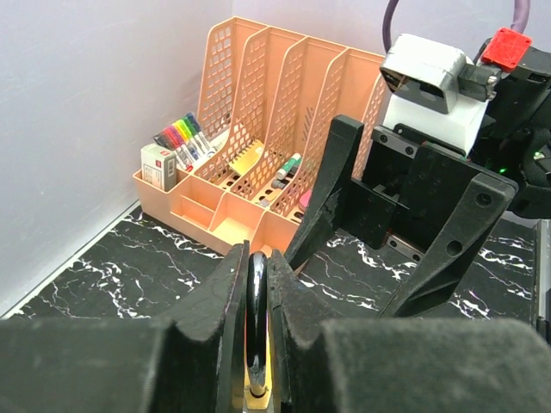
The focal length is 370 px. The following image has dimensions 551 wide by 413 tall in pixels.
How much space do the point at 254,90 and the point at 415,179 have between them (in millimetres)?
556

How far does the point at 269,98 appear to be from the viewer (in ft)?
2.60

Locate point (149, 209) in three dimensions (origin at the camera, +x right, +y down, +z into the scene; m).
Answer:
(-0.239, 0.006, 0.697)

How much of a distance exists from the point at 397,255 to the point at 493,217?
1.588 ft

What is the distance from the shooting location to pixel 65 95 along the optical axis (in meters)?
0.54

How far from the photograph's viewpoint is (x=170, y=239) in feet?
2.20

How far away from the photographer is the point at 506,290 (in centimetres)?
64.0

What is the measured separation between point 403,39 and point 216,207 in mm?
499

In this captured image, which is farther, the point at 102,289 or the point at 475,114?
the point at 102,289

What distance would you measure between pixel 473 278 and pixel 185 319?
27.11 inches

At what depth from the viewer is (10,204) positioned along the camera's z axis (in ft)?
1.69

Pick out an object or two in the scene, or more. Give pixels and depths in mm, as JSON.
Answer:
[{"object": "organizer", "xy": [283, 95], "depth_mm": 693}, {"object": "box", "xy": [157, 165], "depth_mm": 640}]

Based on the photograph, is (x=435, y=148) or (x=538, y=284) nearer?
(x=435, y=148)

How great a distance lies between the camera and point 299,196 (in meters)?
0.76

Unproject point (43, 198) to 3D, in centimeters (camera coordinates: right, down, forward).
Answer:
(-35.8, -1.3, 55.8)

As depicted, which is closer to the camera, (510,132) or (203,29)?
(510,132)

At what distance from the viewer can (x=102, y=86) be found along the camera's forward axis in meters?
0.58

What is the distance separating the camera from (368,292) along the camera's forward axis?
0.62 m
